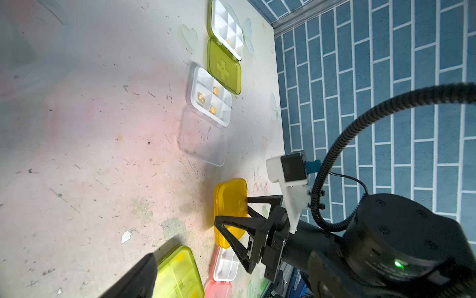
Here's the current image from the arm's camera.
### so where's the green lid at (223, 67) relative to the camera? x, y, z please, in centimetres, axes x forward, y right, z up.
(32.6, -1.7, 16.8)

